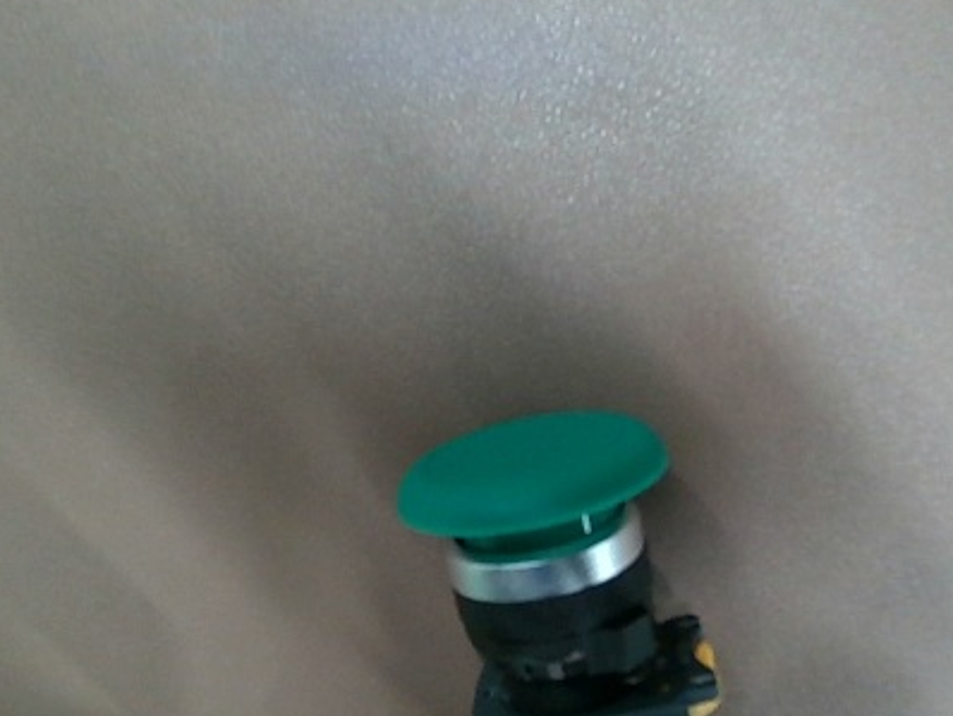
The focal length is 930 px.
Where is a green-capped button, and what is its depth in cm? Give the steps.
Pixel: (537, 484)
Edge pixels: (401, 510), (667, 459)
Size in pixels = √((667 − 401)² + (510 − 459)²) = 271 px
True size ≈ 3.9 cm
Depth = focal length × true size ÷ size in pixels = 930 × 3.9 ÷ 271 = 13.4 cm
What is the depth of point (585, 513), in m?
0.13
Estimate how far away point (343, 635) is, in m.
0.16
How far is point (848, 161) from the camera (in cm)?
14.1
